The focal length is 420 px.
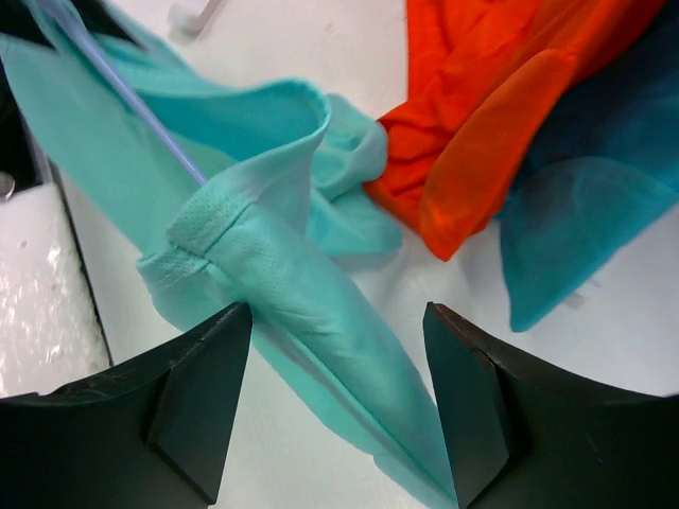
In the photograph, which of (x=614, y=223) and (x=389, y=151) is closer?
(x=614, y=223)

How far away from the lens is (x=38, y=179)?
423 mm

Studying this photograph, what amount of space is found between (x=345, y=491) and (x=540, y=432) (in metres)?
0.367

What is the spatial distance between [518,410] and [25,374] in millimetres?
453

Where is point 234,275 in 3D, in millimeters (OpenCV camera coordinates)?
(-34, 7, 140)

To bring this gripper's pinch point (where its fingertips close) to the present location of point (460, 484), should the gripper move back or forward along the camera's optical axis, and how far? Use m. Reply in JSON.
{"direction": "back", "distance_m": 0.043}

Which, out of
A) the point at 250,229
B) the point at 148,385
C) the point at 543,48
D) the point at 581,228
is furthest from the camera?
the point at 581,228

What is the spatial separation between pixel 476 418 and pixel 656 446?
2.03 inches

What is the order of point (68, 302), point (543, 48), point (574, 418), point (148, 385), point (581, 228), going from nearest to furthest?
point (574, 418) < point (148, 385) < point (543, 48) < point (581, 228) < point (68, 302)

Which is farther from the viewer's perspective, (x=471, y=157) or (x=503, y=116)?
(x=471, y=157)

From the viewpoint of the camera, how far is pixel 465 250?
0.435 meters

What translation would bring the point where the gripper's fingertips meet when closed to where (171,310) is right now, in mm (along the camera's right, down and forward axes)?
(-63, 1, 11)

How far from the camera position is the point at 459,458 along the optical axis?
0.107m

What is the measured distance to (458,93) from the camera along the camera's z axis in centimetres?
44.2

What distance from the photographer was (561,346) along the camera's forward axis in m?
0.418

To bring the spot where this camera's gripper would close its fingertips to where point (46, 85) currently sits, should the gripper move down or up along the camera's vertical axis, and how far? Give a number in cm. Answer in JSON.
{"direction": "up", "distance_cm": 8.6}

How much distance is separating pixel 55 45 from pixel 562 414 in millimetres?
191

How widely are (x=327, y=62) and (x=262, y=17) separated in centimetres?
9.5

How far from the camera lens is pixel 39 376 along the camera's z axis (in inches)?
15.06

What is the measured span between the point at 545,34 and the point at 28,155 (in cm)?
47.6

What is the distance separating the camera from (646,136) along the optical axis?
0.774 ft

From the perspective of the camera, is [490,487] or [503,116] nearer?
[490,487]

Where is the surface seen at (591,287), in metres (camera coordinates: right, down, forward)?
(0.264, 0.036, 0.427)

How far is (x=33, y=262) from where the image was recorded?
1.329 ft

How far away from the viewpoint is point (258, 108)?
18.9 cm

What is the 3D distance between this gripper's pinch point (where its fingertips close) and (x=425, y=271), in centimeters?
29.3

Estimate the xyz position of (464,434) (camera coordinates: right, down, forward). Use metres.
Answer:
(0.032, 0.045, 0.103)
